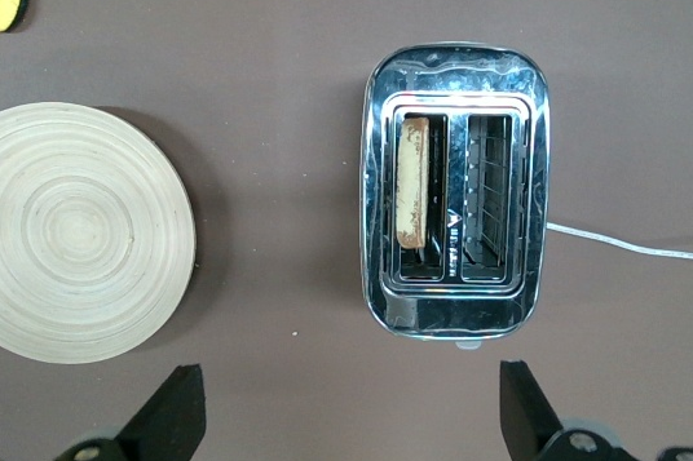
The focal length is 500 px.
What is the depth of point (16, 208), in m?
0.579
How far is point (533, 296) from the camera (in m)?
0.423
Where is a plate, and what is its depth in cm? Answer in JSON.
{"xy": [74, 234], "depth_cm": 58.9}
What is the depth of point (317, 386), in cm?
61.9
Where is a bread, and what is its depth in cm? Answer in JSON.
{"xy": [414, 184], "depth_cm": 37.6}
